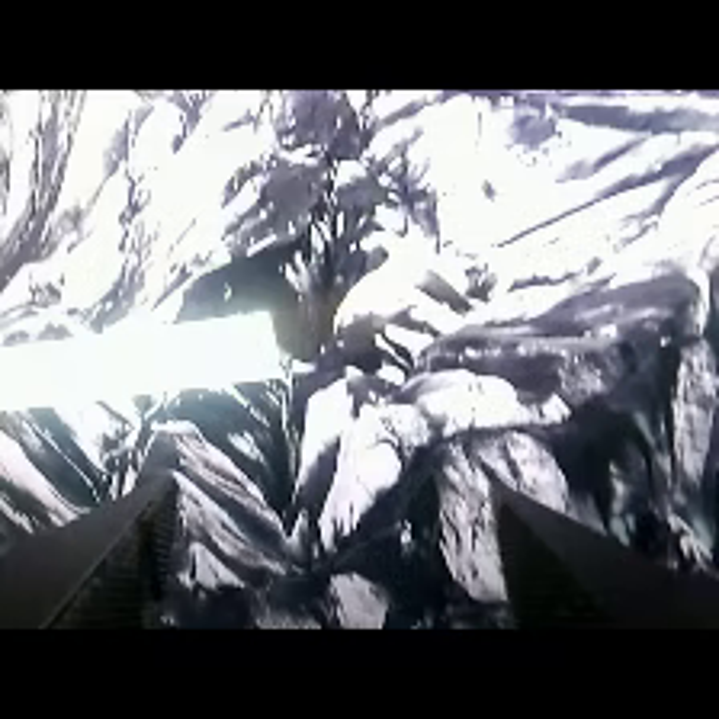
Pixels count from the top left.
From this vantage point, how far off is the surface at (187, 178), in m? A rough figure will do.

That's 0.30 meters.

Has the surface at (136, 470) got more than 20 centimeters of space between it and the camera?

yes

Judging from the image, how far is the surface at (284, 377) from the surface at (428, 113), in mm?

120 millimeters

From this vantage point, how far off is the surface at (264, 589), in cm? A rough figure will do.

35 centimeters.

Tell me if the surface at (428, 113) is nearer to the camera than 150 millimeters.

no

